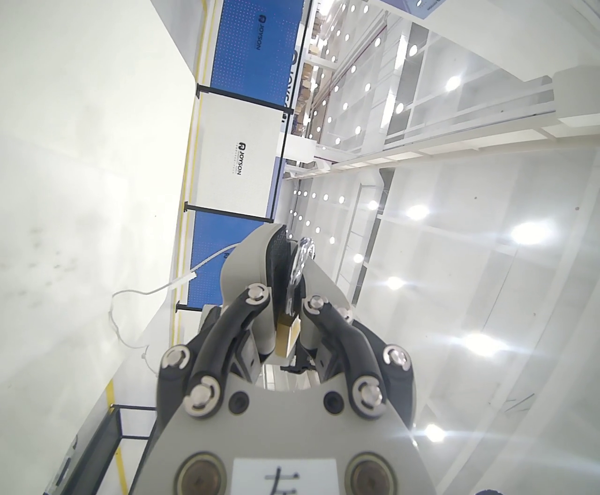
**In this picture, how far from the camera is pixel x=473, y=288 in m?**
5.27 metres

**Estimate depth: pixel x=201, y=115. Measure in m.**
2.76 metres

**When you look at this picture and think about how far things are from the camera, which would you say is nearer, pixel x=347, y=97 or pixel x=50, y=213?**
pixel x=50, y=213

